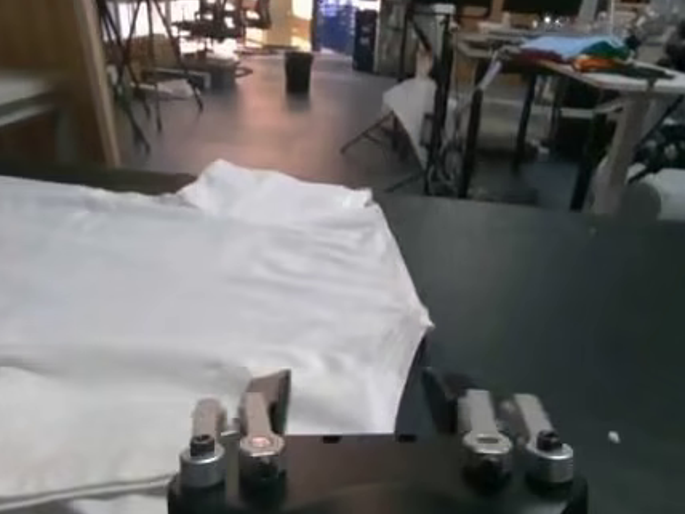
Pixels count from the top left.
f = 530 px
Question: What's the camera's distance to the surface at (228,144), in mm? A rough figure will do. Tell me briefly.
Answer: Looks like 3436 mm.

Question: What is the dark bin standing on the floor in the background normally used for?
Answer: It is normally used for holding trash.

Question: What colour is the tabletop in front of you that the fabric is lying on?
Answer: Black

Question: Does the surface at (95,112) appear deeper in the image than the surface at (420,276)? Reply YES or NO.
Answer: YES.

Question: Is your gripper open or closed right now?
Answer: Your gripper is open, with a wide gap between its two fingers.

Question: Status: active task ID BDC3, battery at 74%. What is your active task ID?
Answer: Your active task ID is BDC3.

